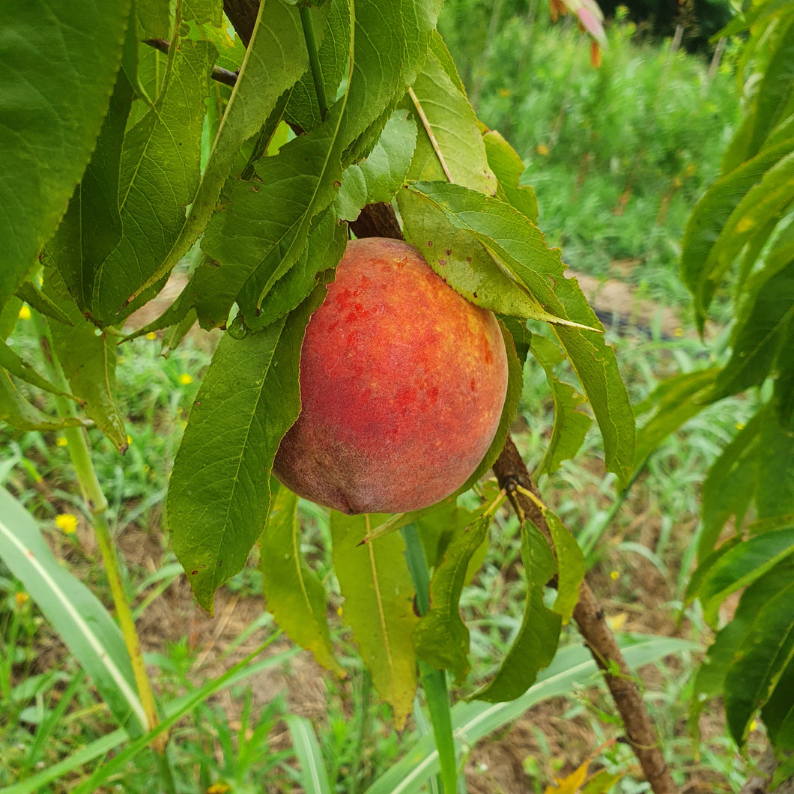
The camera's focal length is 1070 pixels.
[request] How wide is the ripe peach located at (392, 387) where the fingers would close on it?
1. 7cm
2. 3cm
[reply] 1
[request] Could you tell me how far apart the ripe peach located at (392, 387) and the broad green leaf located at (233, 451) really are?
1. 4cm
2. 3cm
[reply] 1
